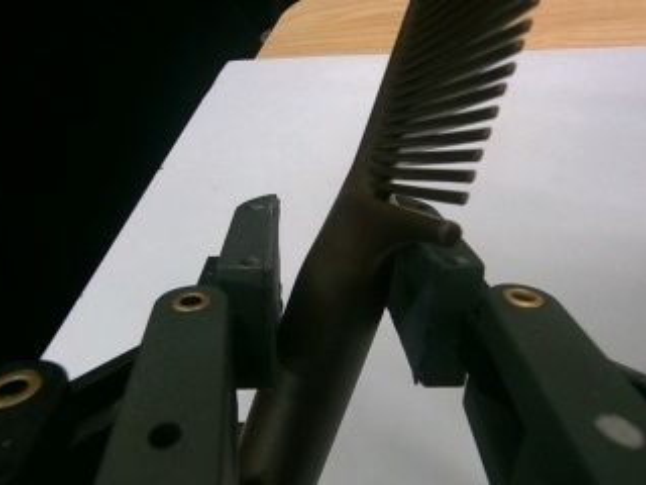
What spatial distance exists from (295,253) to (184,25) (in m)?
1.024

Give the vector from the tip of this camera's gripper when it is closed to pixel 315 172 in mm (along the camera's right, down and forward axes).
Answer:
(-8, -53, 182)

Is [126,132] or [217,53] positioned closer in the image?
[126,132]

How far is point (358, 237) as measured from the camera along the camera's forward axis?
0.093m

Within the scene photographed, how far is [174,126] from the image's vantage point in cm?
109.3

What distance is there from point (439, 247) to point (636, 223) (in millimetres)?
161

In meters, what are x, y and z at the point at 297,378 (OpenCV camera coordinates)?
(-0.005, 0.028, 0.088)

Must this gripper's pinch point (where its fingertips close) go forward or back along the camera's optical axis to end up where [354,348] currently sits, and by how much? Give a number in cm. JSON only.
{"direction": "back", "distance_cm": 2.0}

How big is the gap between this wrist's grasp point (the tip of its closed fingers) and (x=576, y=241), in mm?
147

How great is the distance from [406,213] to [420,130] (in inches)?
0.81

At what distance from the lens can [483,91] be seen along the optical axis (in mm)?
92

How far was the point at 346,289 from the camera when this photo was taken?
0.300ft

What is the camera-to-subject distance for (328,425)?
90 mm

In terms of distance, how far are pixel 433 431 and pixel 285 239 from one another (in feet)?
0.460

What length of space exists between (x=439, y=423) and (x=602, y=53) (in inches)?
8.46

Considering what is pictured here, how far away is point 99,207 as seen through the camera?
0.955m

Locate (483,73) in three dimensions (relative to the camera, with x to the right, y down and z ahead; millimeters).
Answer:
(33, -35, 93)

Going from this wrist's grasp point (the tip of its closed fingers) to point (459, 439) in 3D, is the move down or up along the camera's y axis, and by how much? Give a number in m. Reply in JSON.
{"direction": "down", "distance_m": 0.077}

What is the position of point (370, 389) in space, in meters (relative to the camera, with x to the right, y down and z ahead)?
(0.023, 0.071, 0.214)

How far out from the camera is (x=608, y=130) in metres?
0.224

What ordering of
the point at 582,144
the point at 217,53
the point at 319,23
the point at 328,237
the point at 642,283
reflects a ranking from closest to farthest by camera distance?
the point at 328,237, the point at 642,283, the point at 582,144, the point at 319,23, the point at 217,53

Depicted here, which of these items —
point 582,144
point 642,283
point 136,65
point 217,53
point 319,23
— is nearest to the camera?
point 642,283

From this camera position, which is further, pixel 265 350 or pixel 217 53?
pixel 217 53

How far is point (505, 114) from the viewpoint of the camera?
0.837ft

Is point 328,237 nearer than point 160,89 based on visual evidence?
Yes

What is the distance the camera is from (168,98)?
1.067m
